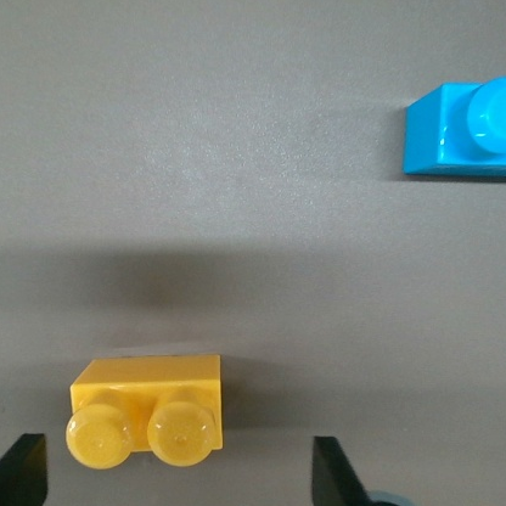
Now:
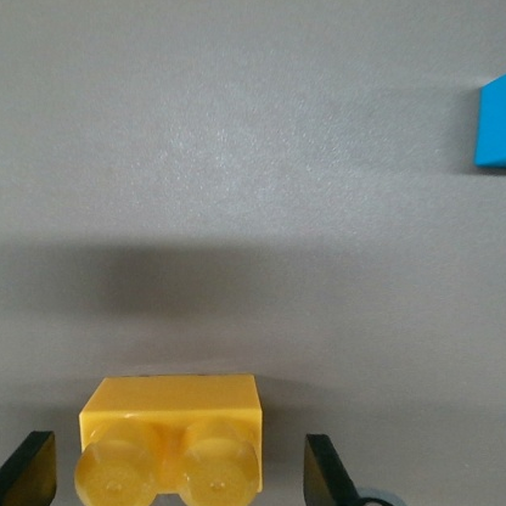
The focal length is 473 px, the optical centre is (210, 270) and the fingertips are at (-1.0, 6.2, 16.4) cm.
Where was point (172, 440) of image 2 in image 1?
[147, 406]
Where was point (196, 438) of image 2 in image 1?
[165, 403]
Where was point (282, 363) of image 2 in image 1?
[246, 344]
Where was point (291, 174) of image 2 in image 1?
[247, 184]
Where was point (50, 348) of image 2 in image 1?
[46, 334]
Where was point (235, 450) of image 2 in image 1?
[195, 411]
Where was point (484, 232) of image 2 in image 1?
[413, 230]
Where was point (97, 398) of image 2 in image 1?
[86, 374]
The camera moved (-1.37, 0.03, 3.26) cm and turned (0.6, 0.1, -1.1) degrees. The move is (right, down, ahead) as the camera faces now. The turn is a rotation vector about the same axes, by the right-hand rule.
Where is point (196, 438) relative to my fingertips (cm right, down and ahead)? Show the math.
Same point in image 1: (165, 403)
Lens distortion: small
Corrected for the turn = (165, 403) rotated by (-0.6, -0.1, 1.1) degrees = (161, 407)
Disparity in x = 161 - 196 = -35 px
Pixels from centre = 161 - 210 = -49 px
Depth = (focal length * move right - pixels from centre * move ahead) / disparity = (473 * (-1.37) - (-49) * 3.26) / (-35) = (-648.01 - (-159.74)) / (-35) = -488.27 / (-35) = 14.0 cm
Right of the camera = (x - centre x) * depth / focal length = (196 - 210) * 14.0 / 473 = -0.4 cm
Down from the camera = (y - centre y) * depth / focal length = (438 - 270) * 14.0 / 473 = 5.0 cm
From the fingertips = (right, down, depth) - fingertips = (-0.4, 5.0, 14.0) - (-1.0, 6.2, 16.4) = (0.6, -1.2, -2.4) cm
Would closing now pinch that exact spot? maybe
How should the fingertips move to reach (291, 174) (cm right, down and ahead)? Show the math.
Same point in image 1: (247, 184)
Lens distortion: small
Corrected for the turn = (247, 184) rotated by (-0.6, -0.1, 1.1) degrees = (248, 190)
Disparity in x = 248 - 291 = -43 px
Pixels from centre = 248 - 210 = 38 px
Depth = (focal length * move right - pixels from centre * move ahead) / disparity = (473 * (-1.37) - 38 * 3.26) / (-43) = (-648.01 - 123.88) / (-43) = -771.89 / (-43) = 18.0 cm
Right of the camera = (x - centre x) * depth / focal length = (291 - 210) * 18.0 / 473 = 3.1 cm
Down from the camera = (y - centre y) * depth / focal length = (174 - 270) * 18.0 / 473 = -3.7 cm
From the fingertips = (right, down, depth) - fingertips = (3.1, -3.7, 18.0) - (-1.0, 6.2, 16.4) = (4.1, -9.9, 1.6) cm
Would closing now pinch that exact spot? no
